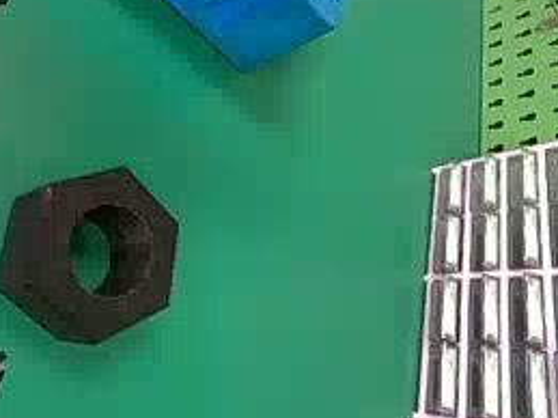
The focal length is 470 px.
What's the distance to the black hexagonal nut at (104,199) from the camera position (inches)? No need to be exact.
Around 10 in
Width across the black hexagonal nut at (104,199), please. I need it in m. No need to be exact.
Around 0.09 m
